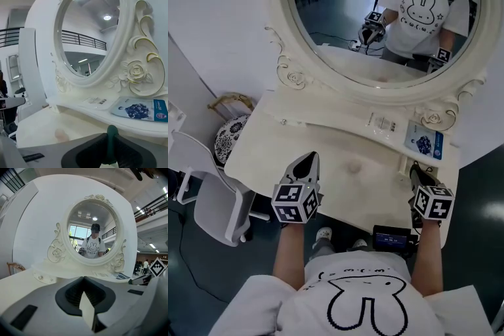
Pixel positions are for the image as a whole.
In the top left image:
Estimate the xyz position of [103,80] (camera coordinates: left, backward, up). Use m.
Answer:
(-0.073, -0.277, 0.014)

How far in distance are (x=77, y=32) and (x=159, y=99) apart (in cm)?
508.8

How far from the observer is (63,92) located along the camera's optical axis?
22.46 inches

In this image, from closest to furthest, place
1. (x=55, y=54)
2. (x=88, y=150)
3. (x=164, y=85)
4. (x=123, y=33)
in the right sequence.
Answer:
(x=88, y=150), (x=164, y=85), (x=123, y=33), (x=55, y=54)

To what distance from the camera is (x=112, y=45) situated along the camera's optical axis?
0.700ft

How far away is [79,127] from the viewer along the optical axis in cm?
28.5

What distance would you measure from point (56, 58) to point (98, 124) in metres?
0.472

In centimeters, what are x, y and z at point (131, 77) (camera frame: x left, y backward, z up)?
(-13.3, -17.9, 2.3)

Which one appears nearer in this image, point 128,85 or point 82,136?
point 128,85

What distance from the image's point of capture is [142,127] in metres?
0.089

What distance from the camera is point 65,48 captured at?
3901 mm

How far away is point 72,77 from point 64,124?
246 mm

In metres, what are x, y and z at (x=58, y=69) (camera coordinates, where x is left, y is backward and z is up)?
(0.171, -0.522, 0.095)

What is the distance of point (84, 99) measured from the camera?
0.325 meters

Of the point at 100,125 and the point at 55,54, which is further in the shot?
the point at 55,54

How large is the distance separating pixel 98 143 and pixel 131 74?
0.614 feet

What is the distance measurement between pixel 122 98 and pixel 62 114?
377 mm

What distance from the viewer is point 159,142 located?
0.245ft

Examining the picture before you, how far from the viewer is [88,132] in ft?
0.776

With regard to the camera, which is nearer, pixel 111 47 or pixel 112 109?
pixel 112 109

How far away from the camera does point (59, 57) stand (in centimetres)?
50.2

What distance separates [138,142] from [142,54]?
0.707 feet

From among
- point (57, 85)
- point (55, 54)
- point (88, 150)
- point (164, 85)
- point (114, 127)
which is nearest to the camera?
point (88, 150)
